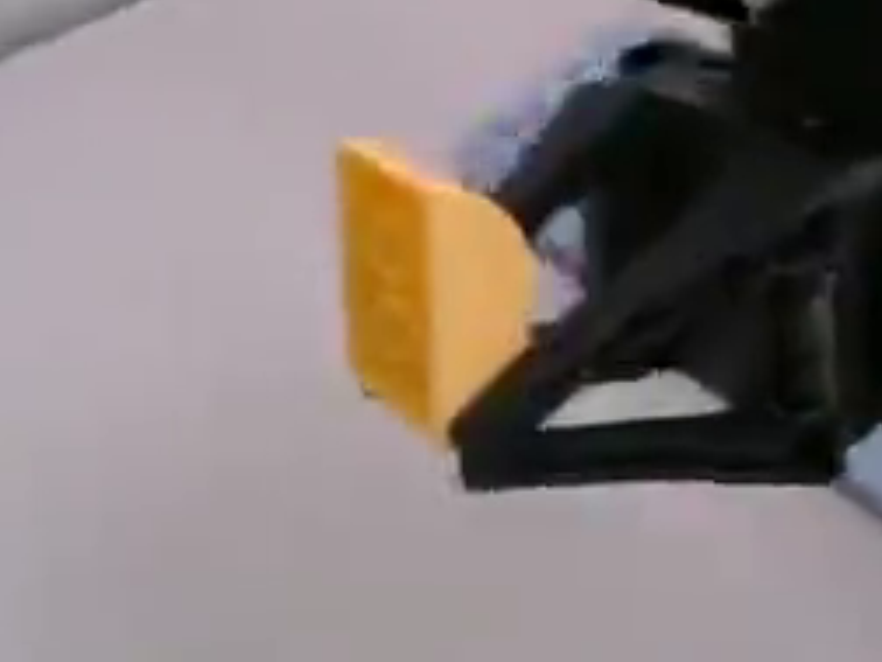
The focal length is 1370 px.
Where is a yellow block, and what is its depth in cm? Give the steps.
Location: (439, 274)
Opposite edges: (433, 175), (447, 427)
Span in pixels = √((447 − 433)² + (427 − 175)²) = 252 px
Actual span ≈ 4.3 cm
Depth = focal length × actual span / span in pixels = 1370 × 4.3 / 252 = 23.4 cm
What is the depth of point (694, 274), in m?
0.234
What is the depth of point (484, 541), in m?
0.524
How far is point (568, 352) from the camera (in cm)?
23.3
